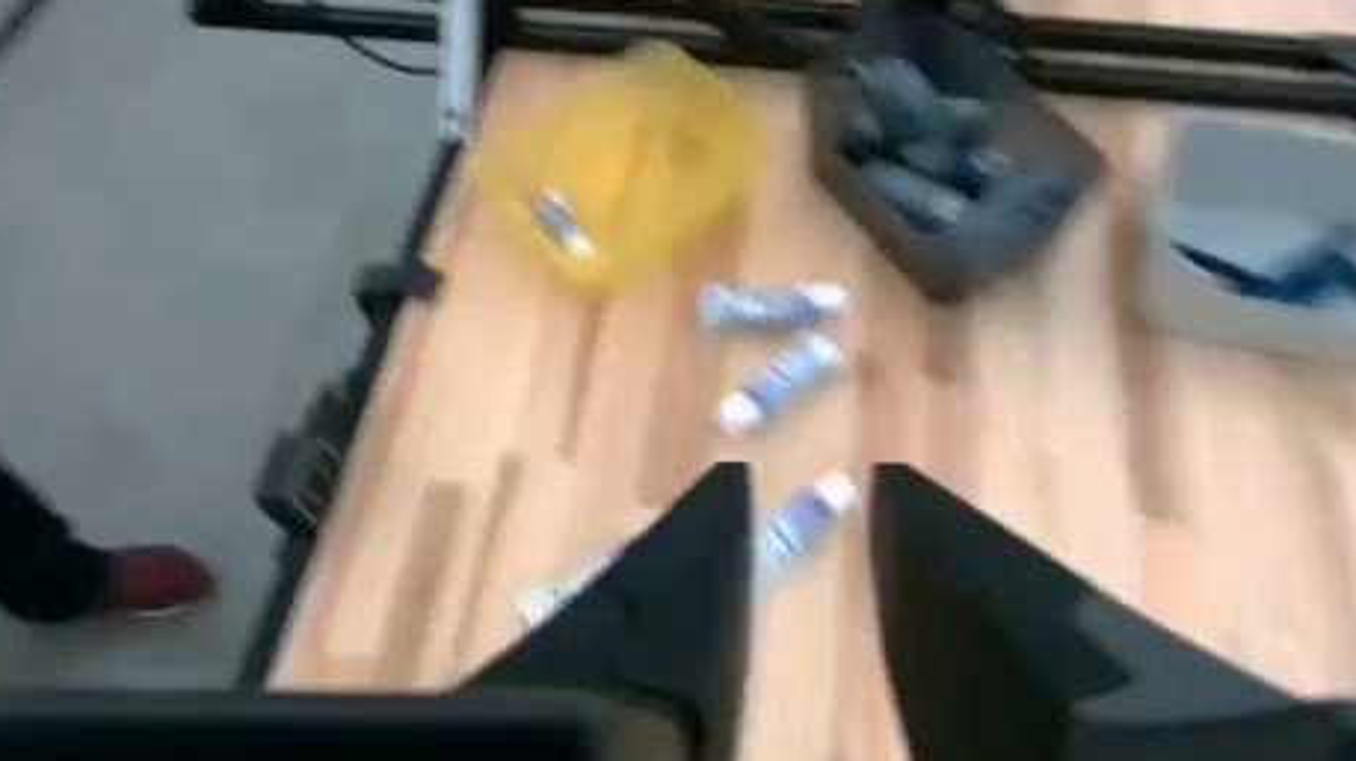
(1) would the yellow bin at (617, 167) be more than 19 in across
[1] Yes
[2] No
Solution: 2
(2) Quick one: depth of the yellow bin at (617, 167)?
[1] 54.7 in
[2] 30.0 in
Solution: 2
